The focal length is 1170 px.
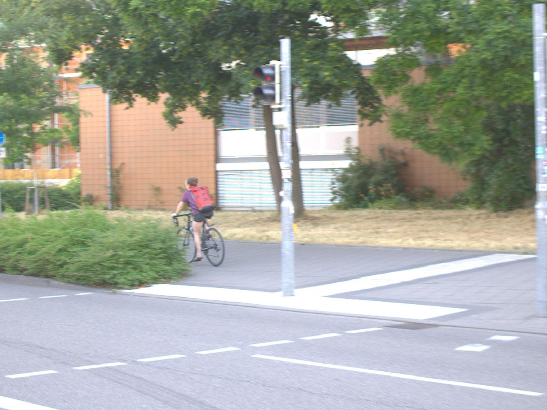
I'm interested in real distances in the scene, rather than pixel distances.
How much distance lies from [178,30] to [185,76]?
2.77 metres

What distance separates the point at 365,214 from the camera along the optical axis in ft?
101

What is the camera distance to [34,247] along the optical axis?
19732 mm

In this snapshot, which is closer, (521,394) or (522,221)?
(521,394)

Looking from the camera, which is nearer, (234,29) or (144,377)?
(144,377)

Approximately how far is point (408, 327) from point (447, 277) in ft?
14.2

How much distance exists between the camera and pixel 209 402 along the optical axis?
8.60 meters

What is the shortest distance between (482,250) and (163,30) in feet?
29.1

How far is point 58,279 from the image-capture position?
19.0 m

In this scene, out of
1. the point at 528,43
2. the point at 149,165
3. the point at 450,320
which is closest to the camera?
the point at 450,320

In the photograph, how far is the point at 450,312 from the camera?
46.1 feet

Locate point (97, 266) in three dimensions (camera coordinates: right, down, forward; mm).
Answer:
(-2717, 944, 18092)

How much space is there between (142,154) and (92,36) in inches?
713

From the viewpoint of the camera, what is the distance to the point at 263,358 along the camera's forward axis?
35.2 ft

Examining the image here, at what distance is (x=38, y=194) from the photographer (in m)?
48.9

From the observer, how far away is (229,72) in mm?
28579

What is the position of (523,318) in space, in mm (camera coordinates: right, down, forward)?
(2834, 1279, 13324)

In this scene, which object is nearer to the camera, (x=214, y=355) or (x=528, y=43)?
(x=214, y=355)

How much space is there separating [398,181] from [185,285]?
20.8 metres

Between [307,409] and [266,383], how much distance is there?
1101mm

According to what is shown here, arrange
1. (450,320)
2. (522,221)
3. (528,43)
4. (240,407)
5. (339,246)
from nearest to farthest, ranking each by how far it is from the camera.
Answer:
(240,407) < (450,320) < (528,43) < (339,246) < (522,221)

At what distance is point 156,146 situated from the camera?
44.3 m

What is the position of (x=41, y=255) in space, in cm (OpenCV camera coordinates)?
(-380, 83, 1914)
